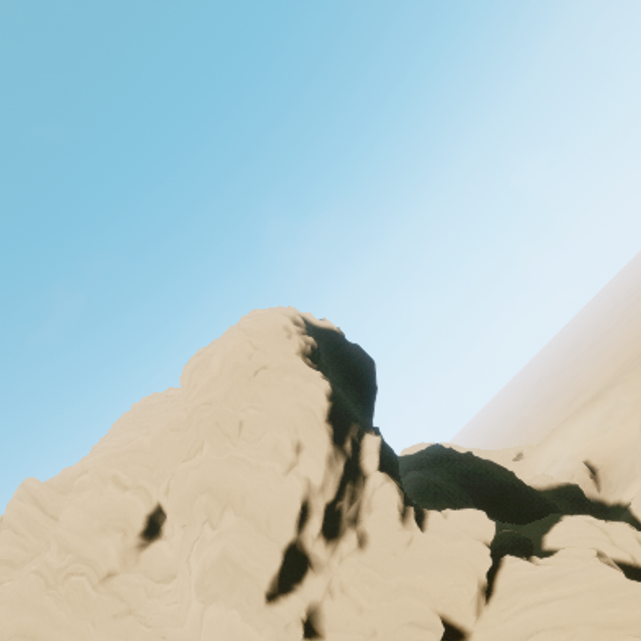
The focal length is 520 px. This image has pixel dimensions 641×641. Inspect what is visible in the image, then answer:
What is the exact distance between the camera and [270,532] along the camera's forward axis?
1054 inches

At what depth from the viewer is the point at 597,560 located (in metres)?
28.0

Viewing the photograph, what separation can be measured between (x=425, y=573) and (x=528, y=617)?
15.7 ft

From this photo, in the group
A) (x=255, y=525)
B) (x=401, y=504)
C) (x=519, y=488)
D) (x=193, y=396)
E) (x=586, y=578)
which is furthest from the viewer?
(x=519, y=488)

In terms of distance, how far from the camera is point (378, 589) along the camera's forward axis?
2650 centimetres

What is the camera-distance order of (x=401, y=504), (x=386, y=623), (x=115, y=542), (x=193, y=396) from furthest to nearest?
(x=193, y=396)
(x=115, y=542)
(x=401, y=504)
(x=386, y=623)

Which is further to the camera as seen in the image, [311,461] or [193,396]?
[193,396]

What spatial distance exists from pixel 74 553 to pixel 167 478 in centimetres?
669

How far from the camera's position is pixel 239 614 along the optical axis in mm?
25132

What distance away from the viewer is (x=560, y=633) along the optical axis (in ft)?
72.1

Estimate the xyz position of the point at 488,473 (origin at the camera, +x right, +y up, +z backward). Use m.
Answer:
(18.23, -16.55, -58.00)

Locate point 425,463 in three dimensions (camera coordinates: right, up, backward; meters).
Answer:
(12.29, -16.58, -62.12)

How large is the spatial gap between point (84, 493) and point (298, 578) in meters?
15.2

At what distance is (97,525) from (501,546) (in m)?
23.4

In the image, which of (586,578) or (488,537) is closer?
(586,578)

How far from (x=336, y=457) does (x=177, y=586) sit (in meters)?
10.8

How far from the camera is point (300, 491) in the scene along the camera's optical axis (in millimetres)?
27369

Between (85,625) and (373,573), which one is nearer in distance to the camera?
(373,573)

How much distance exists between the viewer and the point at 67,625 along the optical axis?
1164 inches

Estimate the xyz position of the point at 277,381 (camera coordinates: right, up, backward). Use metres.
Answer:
(-2.52, -3.55, -30.90)

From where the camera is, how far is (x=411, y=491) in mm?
51043

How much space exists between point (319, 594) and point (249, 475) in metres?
6.54

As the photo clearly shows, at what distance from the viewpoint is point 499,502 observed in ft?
179
